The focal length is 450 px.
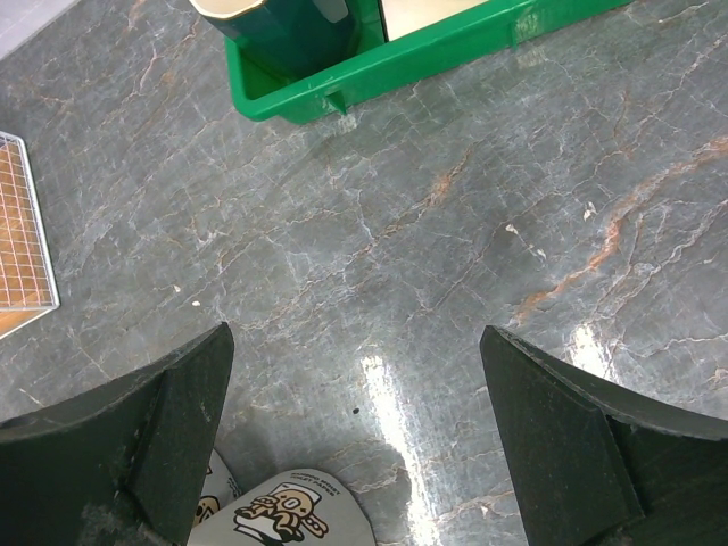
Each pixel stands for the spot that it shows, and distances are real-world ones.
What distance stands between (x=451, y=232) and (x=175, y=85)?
0.964ft

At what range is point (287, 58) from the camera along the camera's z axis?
293 millimetres

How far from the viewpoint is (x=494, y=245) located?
0.30 m

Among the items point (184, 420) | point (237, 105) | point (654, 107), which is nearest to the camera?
point (184, 420)

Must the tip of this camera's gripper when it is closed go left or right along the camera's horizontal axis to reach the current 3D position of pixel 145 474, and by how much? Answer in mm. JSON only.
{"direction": "left", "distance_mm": 44}

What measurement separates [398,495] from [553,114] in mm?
281

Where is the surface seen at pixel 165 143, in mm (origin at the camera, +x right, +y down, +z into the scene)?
(-182, -121, 411)

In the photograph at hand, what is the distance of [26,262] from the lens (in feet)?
1.50

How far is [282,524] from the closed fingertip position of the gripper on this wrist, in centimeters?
17.9

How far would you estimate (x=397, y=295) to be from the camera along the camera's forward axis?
1.058 feet

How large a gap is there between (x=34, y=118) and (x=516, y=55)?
1.637ft

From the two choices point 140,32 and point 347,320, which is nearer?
point 347,320

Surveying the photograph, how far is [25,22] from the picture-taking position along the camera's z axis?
0.48 m

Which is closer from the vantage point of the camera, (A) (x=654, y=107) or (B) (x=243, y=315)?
(A) (x=654, y=107)

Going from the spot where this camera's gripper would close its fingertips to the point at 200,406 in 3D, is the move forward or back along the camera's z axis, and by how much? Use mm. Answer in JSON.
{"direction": "back", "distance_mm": 26}

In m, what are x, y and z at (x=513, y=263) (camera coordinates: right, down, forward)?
(0.100, -0.007, 0.294)

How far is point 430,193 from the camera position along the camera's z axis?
0.32 metres

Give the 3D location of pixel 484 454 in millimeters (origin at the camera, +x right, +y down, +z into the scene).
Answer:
(82, 120, 295)

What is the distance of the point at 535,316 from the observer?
0.943 feet

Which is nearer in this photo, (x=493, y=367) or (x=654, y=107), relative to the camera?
(x=493, y=367)

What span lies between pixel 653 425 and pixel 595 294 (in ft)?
0.77

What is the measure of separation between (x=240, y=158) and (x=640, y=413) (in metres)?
0.36

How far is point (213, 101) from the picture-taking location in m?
0.39

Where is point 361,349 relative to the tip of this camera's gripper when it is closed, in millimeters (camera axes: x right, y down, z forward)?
(1, 35, 182)

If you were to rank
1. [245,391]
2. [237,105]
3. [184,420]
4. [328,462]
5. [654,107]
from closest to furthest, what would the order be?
[184,420]
[654,107]
[237,105]
[328,462]
[245,391]

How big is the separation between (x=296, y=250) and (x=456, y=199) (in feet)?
0.43

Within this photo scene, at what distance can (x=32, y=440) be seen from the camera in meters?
0.06
